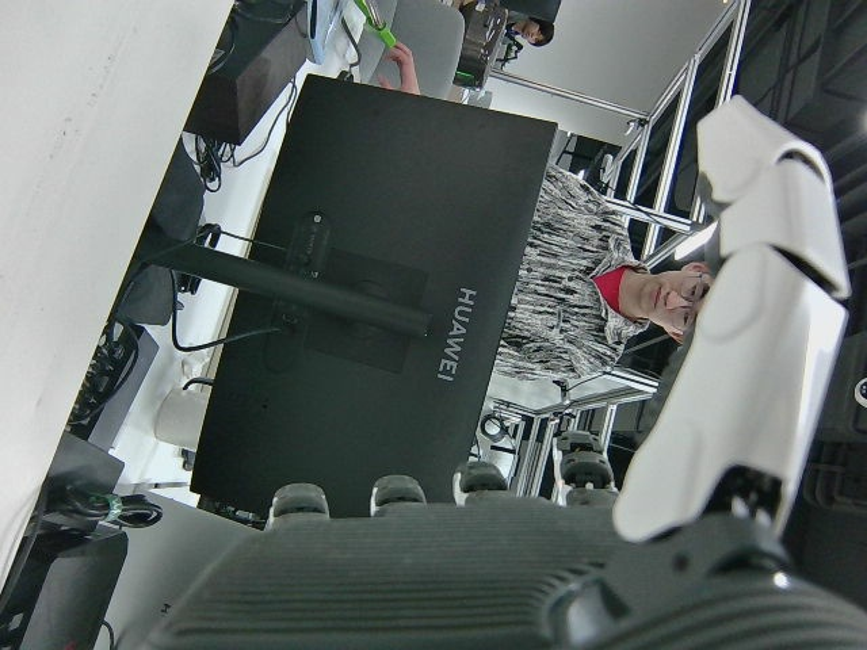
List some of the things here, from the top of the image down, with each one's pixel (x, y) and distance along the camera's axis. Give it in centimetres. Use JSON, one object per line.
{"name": "black cable", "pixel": [210, 153], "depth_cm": 77.8}
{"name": "black computer monitor", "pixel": [426, 205], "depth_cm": 72.8}
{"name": "black cable", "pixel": [133, 511], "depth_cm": 67.4}
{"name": "black cable", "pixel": [16, 568], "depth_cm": 54.5}

